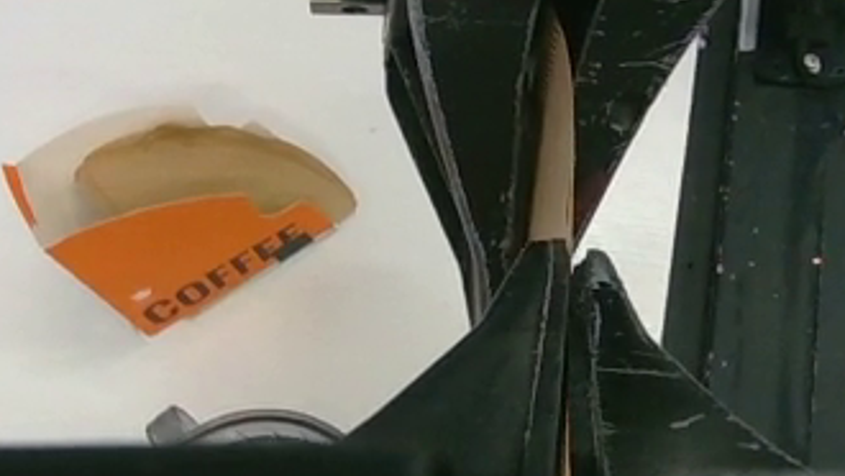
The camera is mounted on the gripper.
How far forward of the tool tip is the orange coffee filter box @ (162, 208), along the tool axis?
approximately 219 millimeters
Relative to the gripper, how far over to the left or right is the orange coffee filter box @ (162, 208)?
left 204 millimeters
